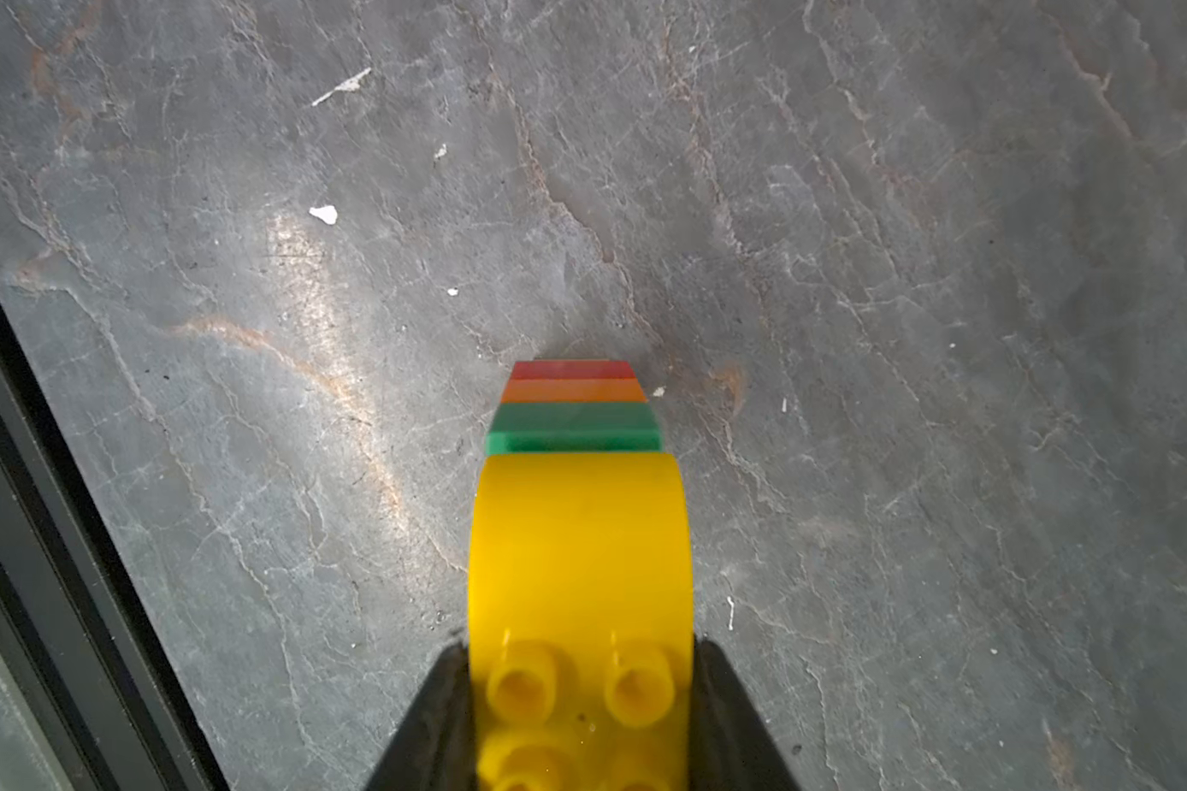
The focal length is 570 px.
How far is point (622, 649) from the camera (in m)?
0.079
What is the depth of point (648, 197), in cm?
22.4
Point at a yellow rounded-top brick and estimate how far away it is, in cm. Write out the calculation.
Pixel: (582, 570)
Endpoints: (470, 654), (691, 653)
Size in pixels = √((691 − 470)² + (654 − 653)²) = 221 px
Real size ≈ 3.1 cm
Depth = focal length × real size ÷ size in pixels = 570 × 3.1 ÷ 221 = 8.0 cm
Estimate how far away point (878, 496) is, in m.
0.247
